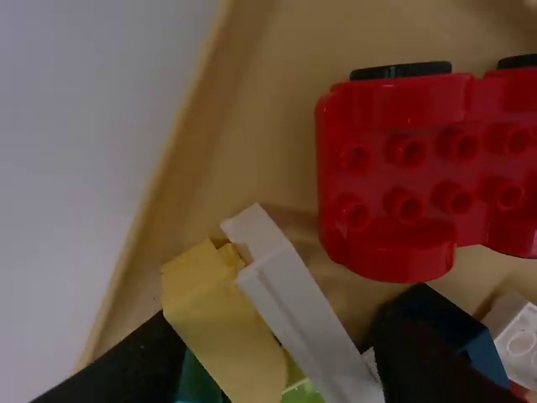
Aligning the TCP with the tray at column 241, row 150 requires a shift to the left.
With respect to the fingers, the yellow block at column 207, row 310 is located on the left.
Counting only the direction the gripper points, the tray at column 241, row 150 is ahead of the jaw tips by 3.3 centimeters.
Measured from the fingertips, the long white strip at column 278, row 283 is 2.2 centimeters away.
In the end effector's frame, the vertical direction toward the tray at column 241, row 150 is up.
